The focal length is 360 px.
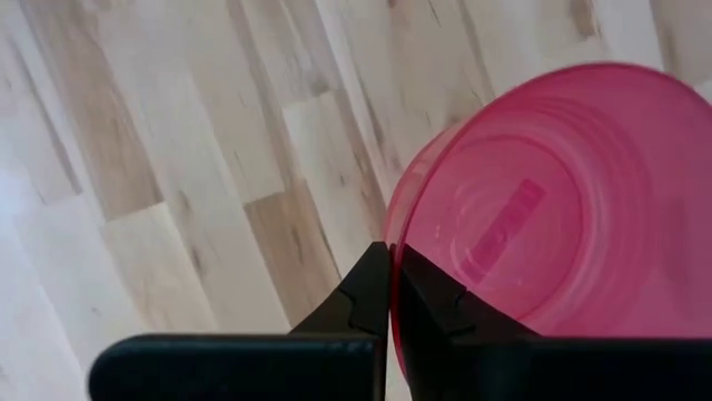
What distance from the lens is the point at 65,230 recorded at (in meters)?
0.225

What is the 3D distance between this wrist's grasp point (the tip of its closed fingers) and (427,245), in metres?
0.030

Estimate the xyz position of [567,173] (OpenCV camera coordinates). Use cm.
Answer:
(7.9, -1.2, 13.5)

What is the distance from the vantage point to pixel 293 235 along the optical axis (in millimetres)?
239

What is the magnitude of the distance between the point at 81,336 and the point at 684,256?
320 millimetres

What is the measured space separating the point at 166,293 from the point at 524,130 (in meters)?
0.230

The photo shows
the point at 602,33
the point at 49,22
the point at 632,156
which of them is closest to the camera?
the point at 632,156

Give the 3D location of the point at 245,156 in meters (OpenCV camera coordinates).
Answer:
(-0.073, -0.031, 0.232)

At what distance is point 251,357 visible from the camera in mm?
34

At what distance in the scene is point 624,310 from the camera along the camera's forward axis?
0.135 m

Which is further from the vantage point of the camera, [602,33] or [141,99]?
[602,33]

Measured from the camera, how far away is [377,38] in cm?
23.4

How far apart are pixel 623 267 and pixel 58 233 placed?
0.304 meters

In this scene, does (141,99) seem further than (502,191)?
Yes

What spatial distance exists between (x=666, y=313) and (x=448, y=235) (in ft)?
0.267

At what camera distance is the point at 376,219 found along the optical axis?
9.60 inches

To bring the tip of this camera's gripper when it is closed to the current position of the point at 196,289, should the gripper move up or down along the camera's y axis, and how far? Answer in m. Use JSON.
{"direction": "down", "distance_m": 0.036}

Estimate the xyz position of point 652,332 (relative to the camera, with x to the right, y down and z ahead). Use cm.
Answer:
(10.7, 4.7, 13.0)

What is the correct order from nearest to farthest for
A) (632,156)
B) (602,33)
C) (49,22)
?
(632,156) → (49,22) → (602,33)

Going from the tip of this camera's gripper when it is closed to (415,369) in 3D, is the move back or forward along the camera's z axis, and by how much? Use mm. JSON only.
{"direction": "back", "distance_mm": 30}

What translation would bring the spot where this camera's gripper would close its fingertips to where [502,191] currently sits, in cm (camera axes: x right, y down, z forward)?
(4.3, -2.4, 2.5)

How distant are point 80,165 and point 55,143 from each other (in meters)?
0.020

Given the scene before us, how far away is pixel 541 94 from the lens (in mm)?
118

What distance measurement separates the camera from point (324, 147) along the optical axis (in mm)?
237

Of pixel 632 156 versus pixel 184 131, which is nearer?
pixel 632 156

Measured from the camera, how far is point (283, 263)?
240 millimetres

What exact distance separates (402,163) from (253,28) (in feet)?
0.421
